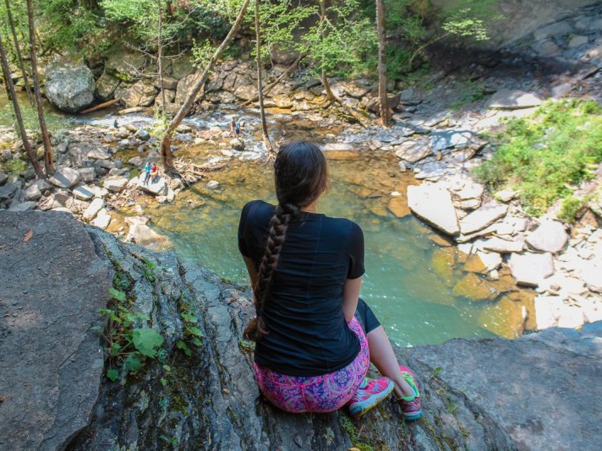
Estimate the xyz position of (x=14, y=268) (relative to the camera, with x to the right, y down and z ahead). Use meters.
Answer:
(-1.81, 0.28, 2.43)

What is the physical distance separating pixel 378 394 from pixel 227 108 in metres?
14.7

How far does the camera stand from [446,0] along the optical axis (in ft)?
46.5

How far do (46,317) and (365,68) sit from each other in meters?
14.4

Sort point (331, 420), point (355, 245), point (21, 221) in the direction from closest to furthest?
point (355, 245) < point (331, 420) < point (21, 221)

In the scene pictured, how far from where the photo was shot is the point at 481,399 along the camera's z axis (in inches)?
133

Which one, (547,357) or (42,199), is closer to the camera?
(547,357)

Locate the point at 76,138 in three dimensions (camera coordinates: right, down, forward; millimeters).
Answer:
(-7183, -2808, 12206)

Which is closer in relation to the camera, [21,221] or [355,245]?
[355,245]

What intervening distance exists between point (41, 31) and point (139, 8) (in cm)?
674

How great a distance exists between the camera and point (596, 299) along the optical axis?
6.31 m

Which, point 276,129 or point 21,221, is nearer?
point 21,221

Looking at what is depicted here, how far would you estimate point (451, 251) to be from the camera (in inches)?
308

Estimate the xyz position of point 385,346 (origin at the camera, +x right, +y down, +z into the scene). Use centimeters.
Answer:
(55, 79, 240)

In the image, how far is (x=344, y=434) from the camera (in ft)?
7.30

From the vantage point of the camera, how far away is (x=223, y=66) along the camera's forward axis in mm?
16544

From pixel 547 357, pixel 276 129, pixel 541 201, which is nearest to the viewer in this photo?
pixel 547 357

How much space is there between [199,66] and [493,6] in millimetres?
10965

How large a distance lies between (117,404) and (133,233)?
6776mm

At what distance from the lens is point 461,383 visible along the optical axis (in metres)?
3.58

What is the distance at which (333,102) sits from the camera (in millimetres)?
14688

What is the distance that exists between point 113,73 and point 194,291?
1613 centimetres

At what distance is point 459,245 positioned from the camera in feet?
25.9
